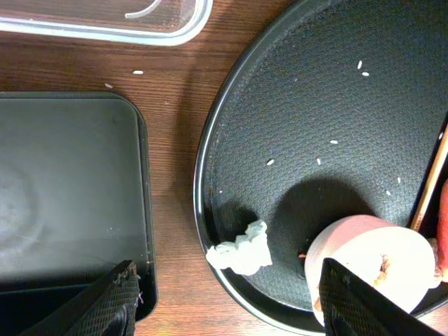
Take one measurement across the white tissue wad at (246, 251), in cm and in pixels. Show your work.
Physical size ≈ 4.9 cm
Edge pixels: (215, 268), (266, 241)
Size in the image = √((266 - 215)² + (268 - 241)²) = 58 px
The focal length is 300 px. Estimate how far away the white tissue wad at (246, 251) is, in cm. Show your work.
Depth = focal length × physical size / size in the image = 300 × 4.9 / 58 = 25.3 cm
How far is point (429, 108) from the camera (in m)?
0.270
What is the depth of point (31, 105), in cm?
21.7
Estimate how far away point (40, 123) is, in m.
0.222
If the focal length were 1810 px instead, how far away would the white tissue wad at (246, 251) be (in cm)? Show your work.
Depth = focal length × physical size / size in the image = 1810 × 4.9 / 58 = 152.9 cm
